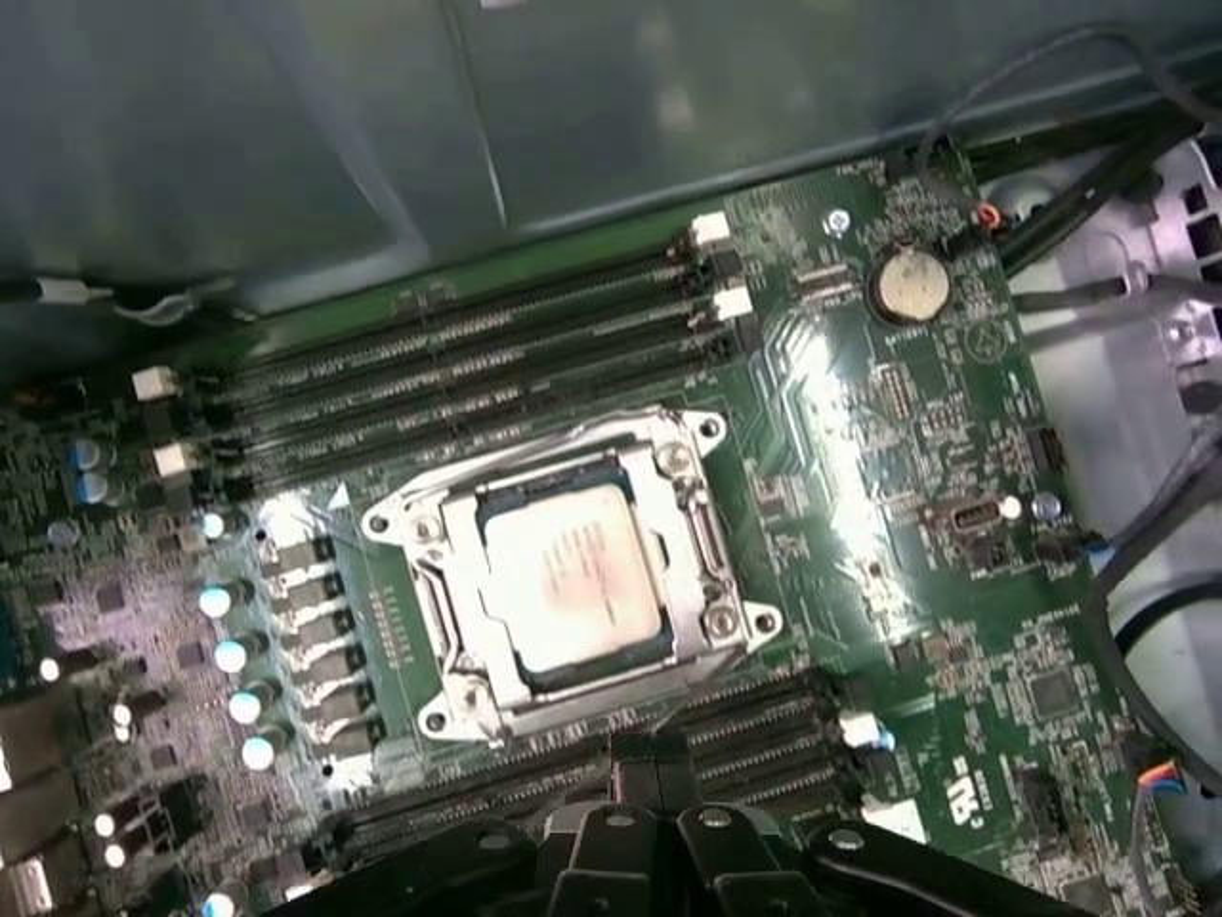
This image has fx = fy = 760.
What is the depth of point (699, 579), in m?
0.205
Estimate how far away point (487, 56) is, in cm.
12.3
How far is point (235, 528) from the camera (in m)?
0.204
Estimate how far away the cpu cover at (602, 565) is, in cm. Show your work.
Real size ≈ 8.3 cm
Edges: (423, 618), (720, 531)
Size in pixels = √((720 − 423)² + (618 − 531)²) = 309 px
Depth = focal length × real size ÷ size in pixels = 760 × 8.3 ÷ 309 = 20.4 cm
